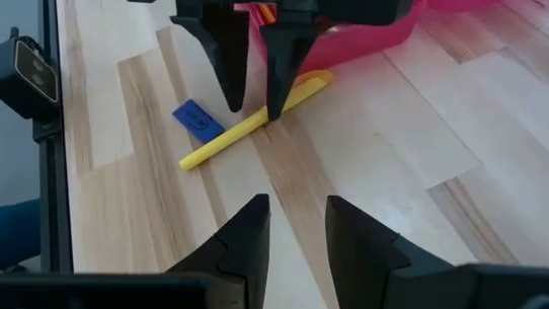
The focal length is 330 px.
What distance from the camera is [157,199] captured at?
0.756ft

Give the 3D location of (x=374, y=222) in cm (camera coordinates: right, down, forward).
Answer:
(2.5, 1.7, 8.2)

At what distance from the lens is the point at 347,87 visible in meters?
0.265

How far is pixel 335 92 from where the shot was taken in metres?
0.264

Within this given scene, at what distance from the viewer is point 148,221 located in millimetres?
222

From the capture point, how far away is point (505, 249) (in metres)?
0.191

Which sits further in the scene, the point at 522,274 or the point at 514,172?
the point at 514,172

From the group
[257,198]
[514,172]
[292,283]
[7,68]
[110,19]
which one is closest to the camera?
[257,198]

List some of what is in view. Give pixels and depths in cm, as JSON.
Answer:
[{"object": "yellow stick", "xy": [230, 140], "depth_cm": 24.4}]

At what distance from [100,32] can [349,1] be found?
291mm

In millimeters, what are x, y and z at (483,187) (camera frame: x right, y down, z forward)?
(132, 21, 211)

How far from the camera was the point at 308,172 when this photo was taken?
0.753 feet

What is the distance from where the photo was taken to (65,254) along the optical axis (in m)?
0.216

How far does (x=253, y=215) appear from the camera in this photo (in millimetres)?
87

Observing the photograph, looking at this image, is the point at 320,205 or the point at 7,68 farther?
the point at 7,68

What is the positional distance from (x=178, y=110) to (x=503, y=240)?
0.779ft

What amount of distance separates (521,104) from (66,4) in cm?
47.1
